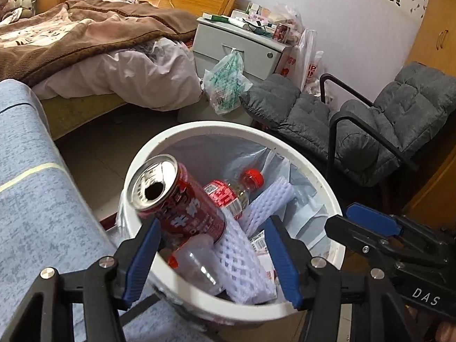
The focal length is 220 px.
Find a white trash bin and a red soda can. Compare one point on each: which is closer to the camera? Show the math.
White trash bin: pixel (172, 142), depth: about 24.6 cm
Red soda can: pixel (163, 191), depth: about 14.3 cm
Depths: 14.3 < 24.6
Closer: red soda can
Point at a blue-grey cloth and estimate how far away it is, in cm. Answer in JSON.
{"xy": [39, 223], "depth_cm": 12.4}
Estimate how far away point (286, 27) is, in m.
0.758
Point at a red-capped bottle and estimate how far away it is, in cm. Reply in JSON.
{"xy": [232, 195], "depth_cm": 25.3}
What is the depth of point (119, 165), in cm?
85.0
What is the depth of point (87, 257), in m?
0.124
